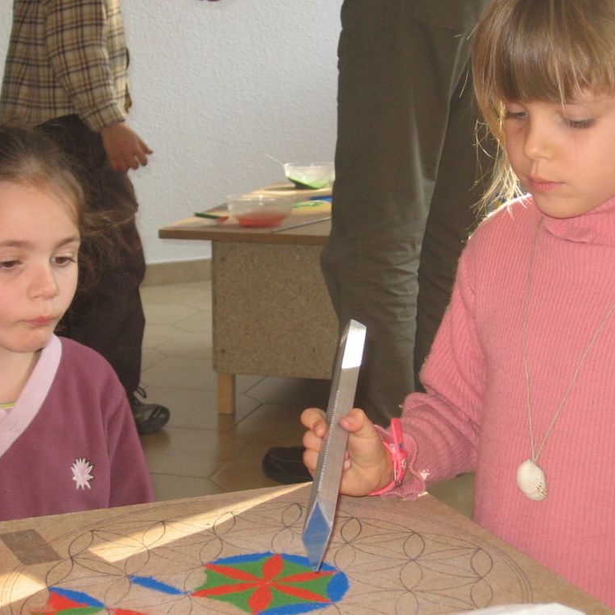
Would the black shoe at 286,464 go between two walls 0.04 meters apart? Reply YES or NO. NO.
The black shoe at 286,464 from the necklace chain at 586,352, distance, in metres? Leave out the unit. 1.06
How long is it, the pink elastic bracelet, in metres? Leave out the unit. 0.07
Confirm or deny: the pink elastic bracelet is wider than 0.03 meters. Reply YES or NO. NO.
